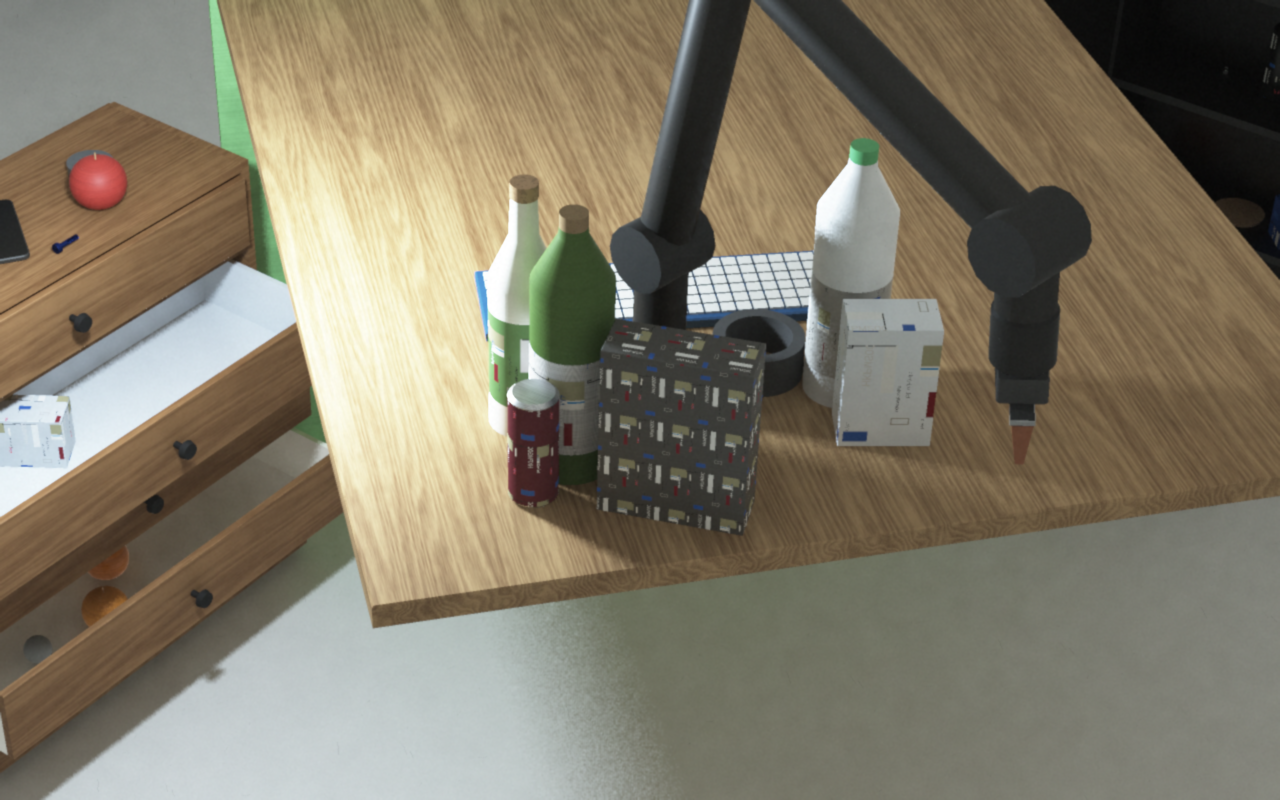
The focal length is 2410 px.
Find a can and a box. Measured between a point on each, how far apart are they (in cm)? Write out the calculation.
Can: at (533, 443), depth ≈ 245.2 cm
Box: at (887, 372), depth ≈ 255.2 cm
Difference across the image ≈ 37.8 cm
Depth difference = 255.2 − 245.2 = 10.0 cm
Distance = √(difference across the image² + depth difference²) = √(37.8² + 10.0²) = 39.1 cm
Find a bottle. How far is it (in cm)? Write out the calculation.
Position in the image: (572, 336)
Edge pixels: (529, 344), (603, 344)
Size in pixels = 603 − 529 = 74 px
Physical size ≈ 7.7 cm
Distance from the camera = focal length × physical size / size in pixels = 2410 × 7.7 / 74 = 250.8 cm
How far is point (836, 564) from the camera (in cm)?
384.9
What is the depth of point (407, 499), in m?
2.51
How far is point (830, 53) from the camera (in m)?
2.21
